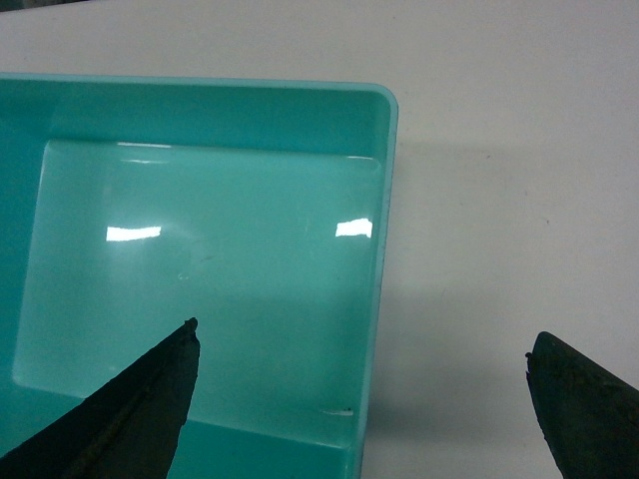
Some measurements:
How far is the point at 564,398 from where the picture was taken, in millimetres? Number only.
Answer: 85
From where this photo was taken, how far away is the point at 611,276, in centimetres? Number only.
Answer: 26.0
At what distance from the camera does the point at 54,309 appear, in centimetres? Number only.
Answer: 33.3
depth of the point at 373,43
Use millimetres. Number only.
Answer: 305
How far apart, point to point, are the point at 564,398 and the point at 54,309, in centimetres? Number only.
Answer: 37.5
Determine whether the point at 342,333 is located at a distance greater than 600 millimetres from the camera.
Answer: nope
